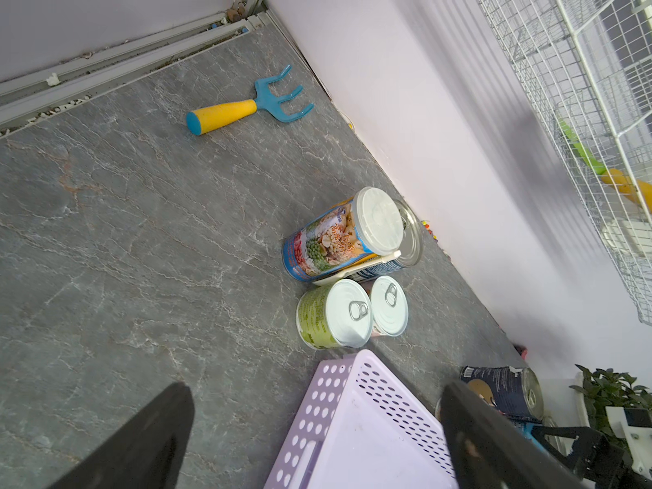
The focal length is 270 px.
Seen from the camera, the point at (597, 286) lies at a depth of 59.9 cm.
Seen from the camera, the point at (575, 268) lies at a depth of 59.3 cm.
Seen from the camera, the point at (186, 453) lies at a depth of 23.9 cm.
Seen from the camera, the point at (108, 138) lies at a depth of 26.3 cm.
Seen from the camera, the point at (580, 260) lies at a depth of 57.7 cm.
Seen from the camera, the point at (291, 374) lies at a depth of 32.4 cm.
